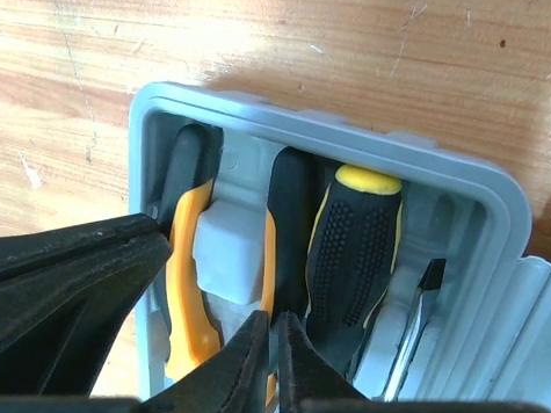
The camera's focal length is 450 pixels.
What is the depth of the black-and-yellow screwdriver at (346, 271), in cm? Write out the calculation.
Physical size ≈ 2.4 cm
Endpoints: (307, 260), (389, 283)
Apparent size = √((389 − 307)² + (283 − 260)²) = 85 px
Distance from the camera = focal length × physical size / apparent size = 450 × 2.4 / 85 = 12.7 cm
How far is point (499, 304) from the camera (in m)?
0.12
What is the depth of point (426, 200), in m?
0.13
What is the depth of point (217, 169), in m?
0.15
